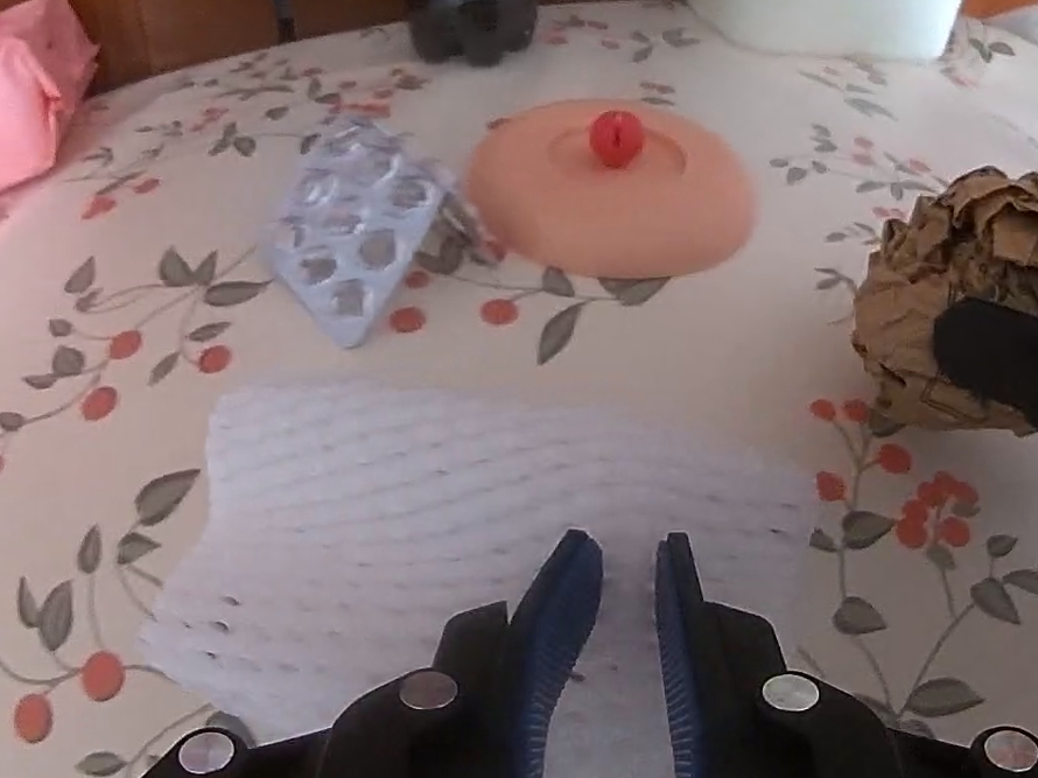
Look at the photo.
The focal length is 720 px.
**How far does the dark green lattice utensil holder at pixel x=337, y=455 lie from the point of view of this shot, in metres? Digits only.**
Not visible.

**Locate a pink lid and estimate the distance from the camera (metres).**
x=609, y=202, 0.217 meters

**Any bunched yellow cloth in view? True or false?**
False.

